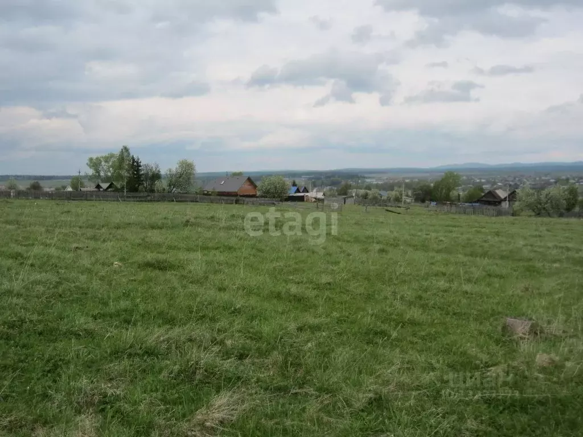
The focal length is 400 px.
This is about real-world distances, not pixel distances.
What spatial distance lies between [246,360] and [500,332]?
4.15 meters

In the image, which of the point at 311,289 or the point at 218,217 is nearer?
the point at 311,289

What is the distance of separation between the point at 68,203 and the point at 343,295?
93.7ft

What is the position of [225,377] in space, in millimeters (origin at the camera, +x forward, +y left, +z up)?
(4523, 756, -1814)

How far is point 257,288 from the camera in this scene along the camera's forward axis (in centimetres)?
773

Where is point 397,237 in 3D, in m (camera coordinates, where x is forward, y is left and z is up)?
(15.70, -4.20, -0.75)

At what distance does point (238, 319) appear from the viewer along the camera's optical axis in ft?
19.8

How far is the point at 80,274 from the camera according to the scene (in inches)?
295

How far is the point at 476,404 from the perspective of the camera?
4133 millimetres

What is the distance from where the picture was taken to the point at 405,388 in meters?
4.37

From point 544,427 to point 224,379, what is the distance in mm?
3260

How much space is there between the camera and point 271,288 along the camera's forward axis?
778 cm

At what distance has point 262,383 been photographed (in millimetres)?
4445

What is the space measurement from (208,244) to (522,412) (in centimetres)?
923

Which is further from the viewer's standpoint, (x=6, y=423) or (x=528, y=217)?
(x=528, y=217)

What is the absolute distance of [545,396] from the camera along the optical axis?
4.28m

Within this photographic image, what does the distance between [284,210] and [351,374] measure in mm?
28127

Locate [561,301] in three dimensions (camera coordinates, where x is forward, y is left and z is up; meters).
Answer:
(8.09, -5.50, -1.69)

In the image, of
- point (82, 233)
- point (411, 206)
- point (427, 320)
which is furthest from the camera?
point (411, 206)

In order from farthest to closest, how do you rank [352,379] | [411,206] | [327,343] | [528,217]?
[411,206] > [528,217] > [327,343] > [352,379]

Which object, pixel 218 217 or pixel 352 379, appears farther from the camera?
pixel 218 217

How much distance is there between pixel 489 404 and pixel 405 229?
52.1 ft

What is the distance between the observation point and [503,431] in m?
3.77
